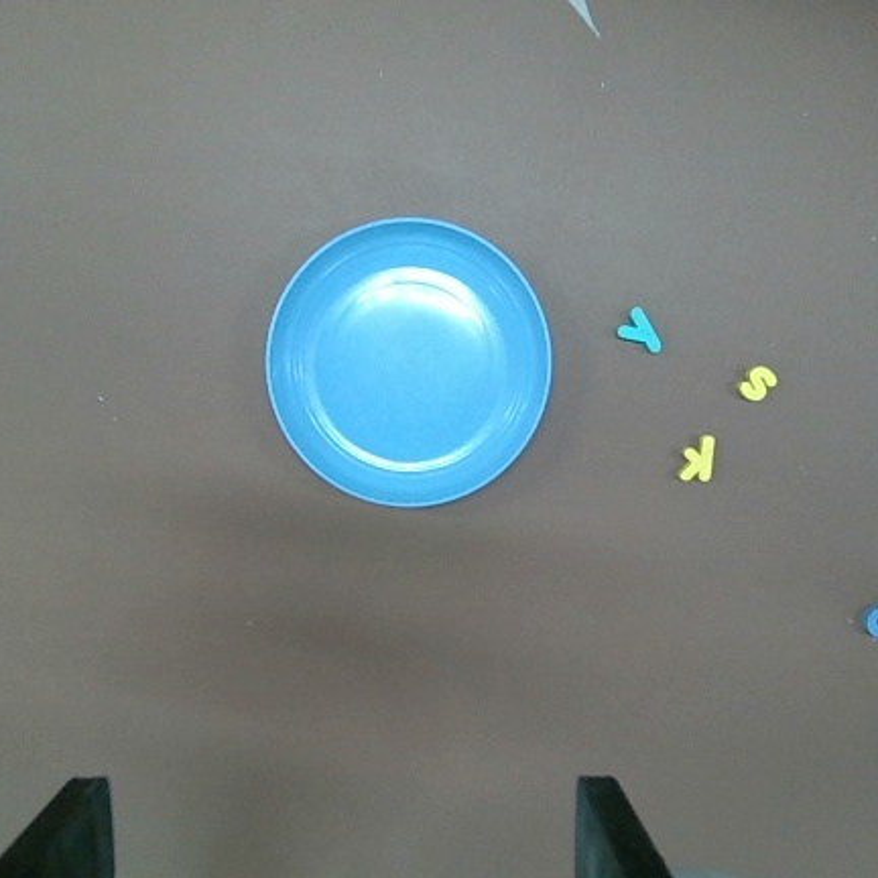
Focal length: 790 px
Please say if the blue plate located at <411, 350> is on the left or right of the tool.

Pretty sure it's right.

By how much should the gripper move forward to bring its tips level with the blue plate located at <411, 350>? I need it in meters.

It's 0.407 meters.

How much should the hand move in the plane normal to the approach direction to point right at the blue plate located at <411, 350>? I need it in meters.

The gripper should go 0.020 meters to the right and 0.131 meters up.

